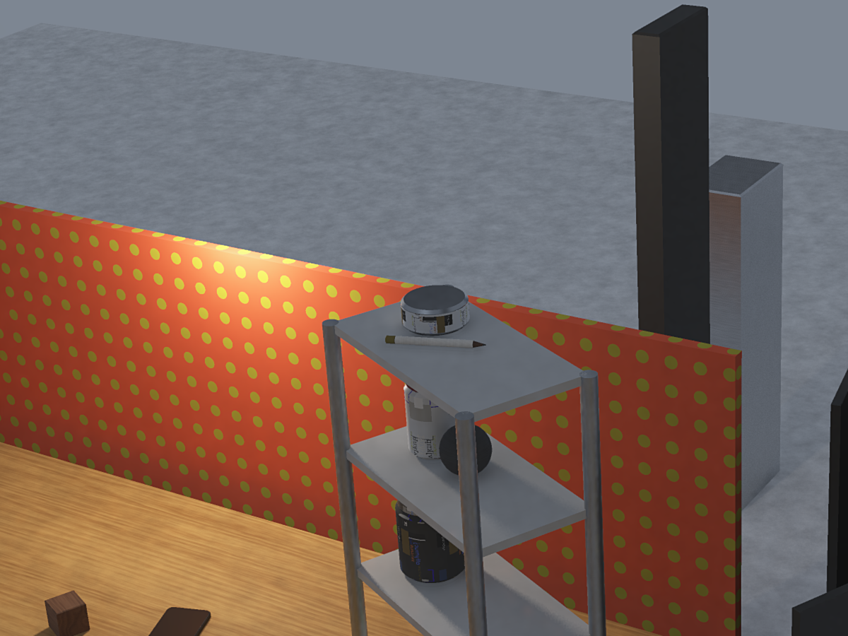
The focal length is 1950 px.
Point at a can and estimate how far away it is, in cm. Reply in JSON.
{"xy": [434, 310], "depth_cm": 239.7}
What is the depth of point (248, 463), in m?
3.20
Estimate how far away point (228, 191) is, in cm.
665.2
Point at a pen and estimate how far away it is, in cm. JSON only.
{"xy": [432, 341], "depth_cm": 237.9}
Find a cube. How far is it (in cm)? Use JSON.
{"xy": [67, 614], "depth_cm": 283.7}
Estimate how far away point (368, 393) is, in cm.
298.5
